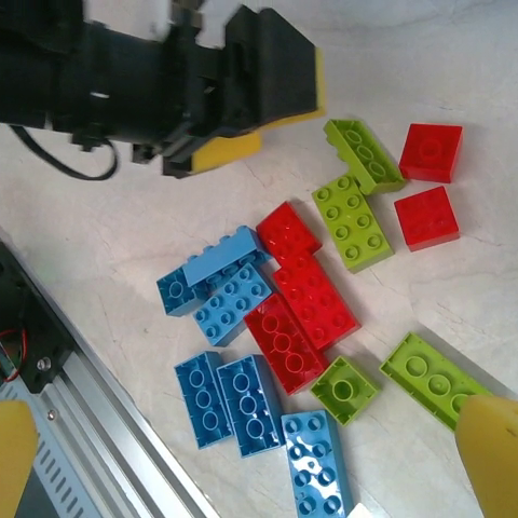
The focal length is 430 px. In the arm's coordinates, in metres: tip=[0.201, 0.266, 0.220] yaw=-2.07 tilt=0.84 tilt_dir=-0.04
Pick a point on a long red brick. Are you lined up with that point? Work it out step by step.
Long red brick: at (316, 296)
Going straight down, the gripper lands at: (388, 392)
Error right in the image ≈ -0.038 m
Error up in the image ≈ 0.064 m
Image right, in the arm's axes = (cos(yaw), sin(yaw)) = (cos(-2.07), sin(-2.07)) = (-0.479, -0.878)
Image up, in the arm's axes = (-sin(yaw), cos(yaw)) = (0.878, -0.479)
Move = error right × image right + error up × image up = -0.038 × (-0.479, -0.878) + 0.064 × (0.878, -0.479) = (0.074, 0.003) m
Goal = tip + move = (0.201, 0.266) + (0.074, 0.003) = (0.275, 0.269) m
Distance to move = √(0.074² + 0.003²) = 0.074 m
Lined up (within 0.02 m)? 0.074 ≥ 0.02, so no
